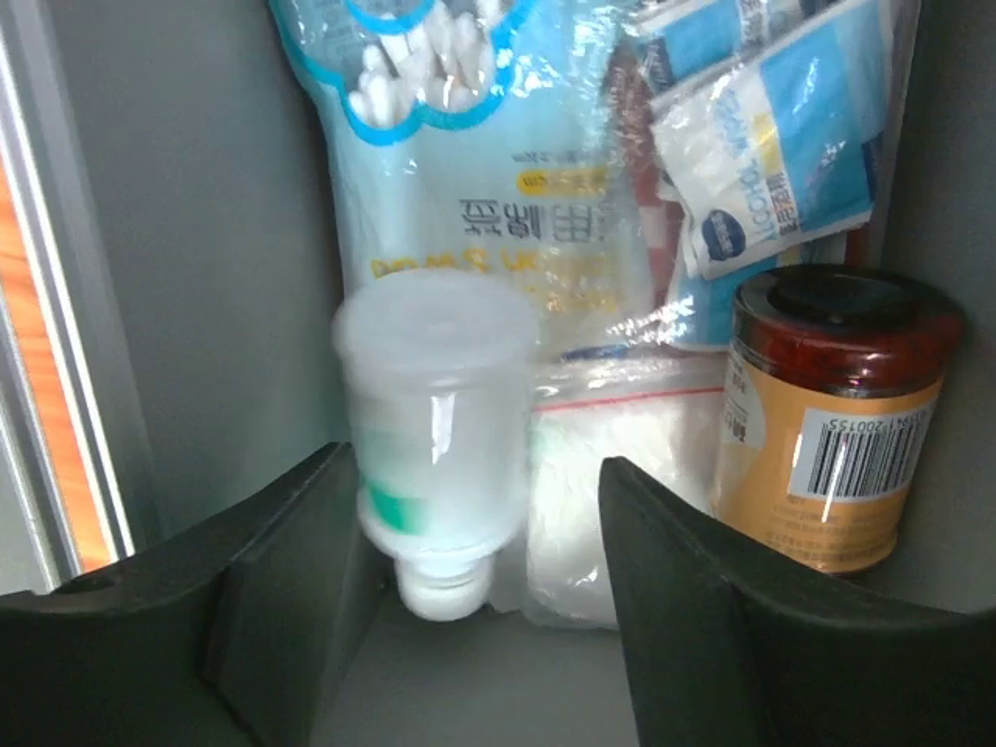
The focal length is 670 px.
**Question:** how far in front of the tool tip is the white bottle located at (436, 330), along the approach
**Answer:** About 2.1 cm.

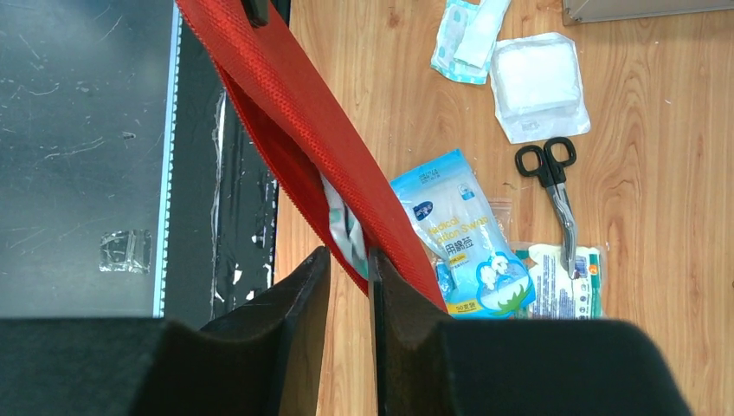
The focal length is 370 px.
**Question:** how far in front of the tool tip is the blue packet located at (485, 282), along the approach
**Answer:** About 9.2 cm.

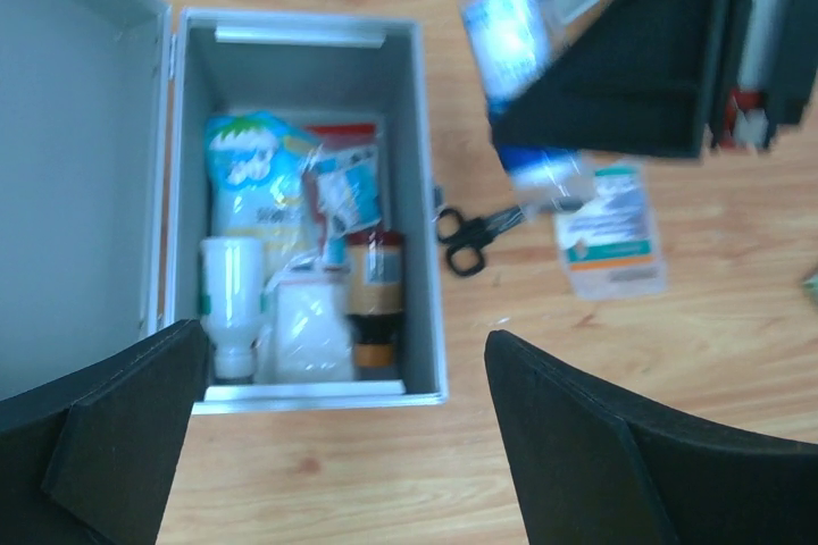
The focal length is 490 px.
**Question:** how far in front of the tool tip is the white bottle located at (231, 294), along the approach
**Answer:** About 12.7 cm.

